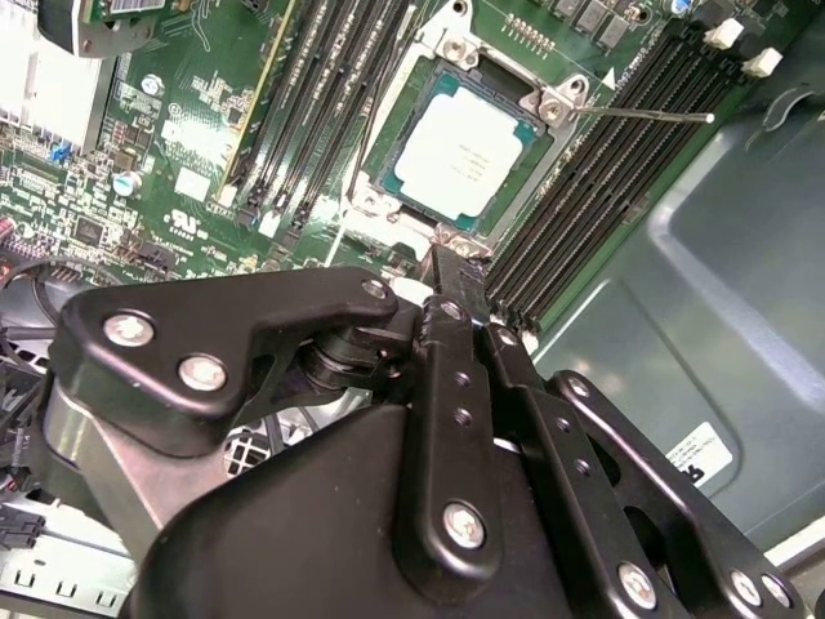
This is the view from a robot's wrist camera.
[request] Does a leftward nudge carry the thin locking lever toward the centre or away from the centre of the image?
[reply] toward the centre
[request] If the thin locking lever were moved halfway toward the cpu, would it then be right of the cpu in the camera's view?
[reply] yes
